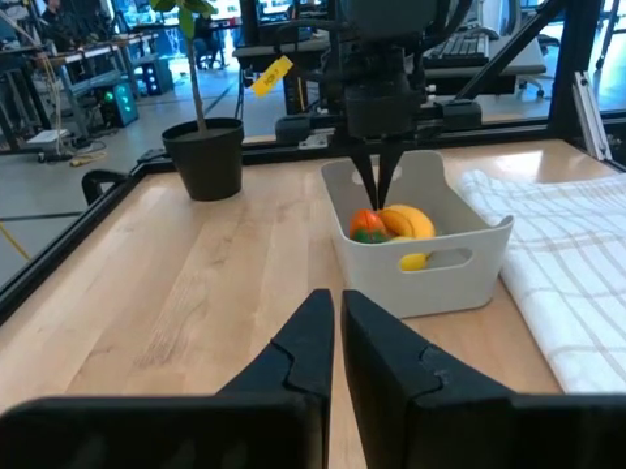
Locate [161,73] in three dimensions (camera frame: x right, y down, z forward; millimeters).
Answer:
(-1865, -1971, 5110)

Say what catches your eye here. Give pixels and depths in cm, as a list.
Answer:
- tupperware [428, 272]: 32.9 cm
- carrot [367, 227]: 42.2 cm
- checked cloth [611, 261]: 38.4 cm
- wooden table [193, 300]: 41.4 cm

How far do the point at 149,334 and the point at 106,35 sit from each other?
15.828 ft

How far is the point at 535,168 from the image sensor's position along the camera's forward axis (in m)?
0.619

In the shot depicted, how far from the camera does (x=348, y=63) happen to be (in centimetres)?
35.6

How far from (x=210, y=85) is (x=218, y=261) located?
4786 mm

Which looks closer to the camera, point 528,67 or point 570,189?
point 570,189

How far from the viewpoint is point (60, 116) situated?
3.900 meters

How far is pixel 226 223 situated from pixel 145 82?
17.486 feet

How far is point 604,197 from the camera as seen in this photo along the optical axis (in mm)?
509

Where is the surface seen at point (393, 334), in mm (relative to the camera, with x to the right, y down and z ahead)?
(15, 19, 79)

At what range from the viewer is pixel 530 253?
15.76 inches

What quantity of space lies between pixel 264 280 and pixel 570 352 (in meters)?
0.270

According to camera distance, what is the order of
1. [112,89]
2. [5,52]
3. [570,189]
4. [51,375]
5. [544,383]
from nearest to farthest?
[544,383] → [51,375] → [570,189] → [5,52] → [112,89]

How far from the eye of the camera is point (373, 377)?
7.6 cm

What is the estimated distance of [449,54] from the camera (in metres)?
1.015

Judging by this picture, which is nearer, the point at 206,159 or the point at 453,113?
the point at 453,113

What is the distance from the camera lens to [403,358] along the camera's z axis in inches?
2.73
